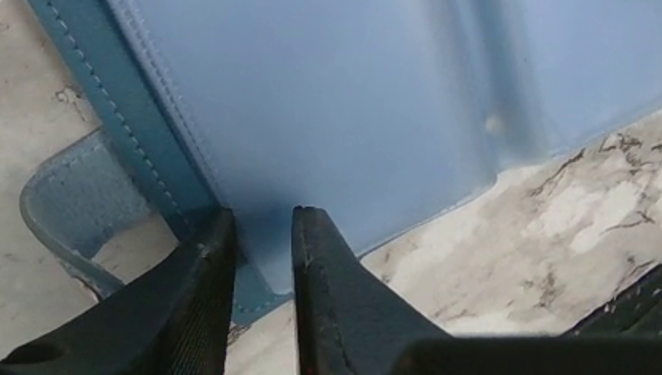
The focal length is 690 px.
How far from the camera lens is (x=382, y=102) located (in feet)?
0.483

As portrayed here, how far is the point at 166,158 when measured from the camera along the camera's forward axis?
5.31 inches

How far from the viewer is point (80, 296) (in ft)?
0.488

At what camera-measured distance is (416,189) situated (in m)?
0.162

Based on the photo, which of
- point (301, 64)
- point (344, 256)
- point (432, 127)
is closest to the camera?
point (344, 256)

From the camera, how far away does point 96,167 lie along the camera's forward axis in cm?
13.4

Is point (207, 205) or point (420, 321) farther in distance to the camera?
point (207, 205)

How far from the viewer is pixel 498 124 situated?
168 millimetres

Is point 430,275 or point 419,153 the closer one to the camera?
point 419,153

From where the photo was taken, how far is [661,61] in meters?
0.177

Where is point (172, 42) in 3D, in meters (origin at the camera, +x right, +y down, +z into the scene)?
(-0.029, -0.026, 0.123)

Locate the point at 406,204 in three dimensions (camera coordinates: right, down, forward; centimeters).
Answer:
(1.7, 0.4, 16.4)

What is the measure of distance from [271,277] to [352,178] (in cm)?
2.9

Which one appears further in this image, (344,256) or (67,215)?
(67,215)

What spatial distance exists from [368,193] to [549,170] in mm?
62

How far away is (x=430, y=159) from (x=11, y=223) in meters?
0.091

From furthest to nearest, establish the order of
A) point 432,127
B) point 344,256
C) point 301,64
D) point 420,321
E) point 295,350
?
point 295,350, point 432,127, point 301,64, point 344,256, point 420,321

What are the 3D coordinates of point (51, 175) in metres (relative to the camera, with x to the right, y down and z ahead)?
(-0.055, -0.002, 0.132)

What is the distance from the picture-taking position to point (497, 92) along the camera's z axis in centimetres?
16.3

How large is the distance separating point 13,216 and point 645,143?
0.169m

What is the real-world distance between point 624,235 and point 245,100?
0.141m

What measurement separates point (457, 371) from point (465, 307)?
17.4 cm

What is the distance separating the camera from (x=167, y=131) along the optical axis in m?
0.132
